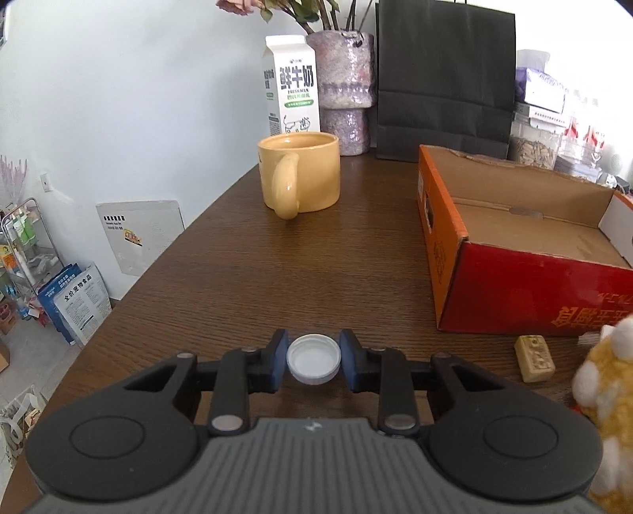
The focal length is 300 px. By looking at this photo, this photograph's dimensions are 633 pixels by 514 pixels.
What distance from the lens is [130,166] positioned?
0.755 m

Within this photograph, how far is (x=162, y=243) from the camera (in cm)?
89.8

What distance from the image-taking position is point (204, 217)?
0.340 meters

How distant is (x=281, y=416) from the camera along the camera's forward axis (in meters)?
0.142

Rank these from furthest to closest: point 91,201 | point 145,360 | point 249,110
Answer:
point 91,201, point 249,110, point 145,360

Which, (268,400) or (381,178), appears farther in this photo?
(381,178)

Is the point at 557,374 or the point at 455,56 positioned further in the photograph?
the point at 455,56

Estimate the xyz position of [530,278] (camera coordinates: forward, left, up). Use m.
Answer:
(0.137, -0.124, -0.009)

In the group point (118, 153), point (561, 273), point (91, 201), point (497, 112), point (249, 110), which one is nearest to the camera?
point (561, 273)

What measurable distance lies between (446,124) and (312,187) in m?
0.317

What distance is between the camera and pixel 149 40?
517 millimetres

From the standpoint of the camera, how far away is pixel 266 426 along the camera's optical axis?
5.7 cm

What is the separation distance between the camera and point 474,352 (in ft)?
0.541

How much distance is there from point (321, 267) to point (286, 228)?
0.251 ft

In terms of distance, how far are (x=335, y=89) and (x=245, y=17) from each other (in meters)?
0.311

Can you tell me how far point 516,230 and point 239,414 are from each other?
0.349 meters

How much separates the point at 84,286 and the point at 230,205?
45.70 inches

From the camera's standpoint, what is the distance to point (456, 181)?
326 mm

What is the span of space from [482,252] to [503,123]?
1.455ft

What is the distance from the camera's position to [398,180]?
16.41 inches

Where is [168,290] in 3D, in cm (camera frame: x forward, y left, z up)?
(23.2, 12.6, -2.4)

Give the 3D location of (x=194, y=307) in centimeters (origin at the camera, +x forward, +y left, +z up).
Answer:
(21.5, 9.3, -3.4)

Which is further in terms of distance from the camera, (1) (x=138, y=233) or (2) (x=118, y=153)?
(1) (x=138, y=233)
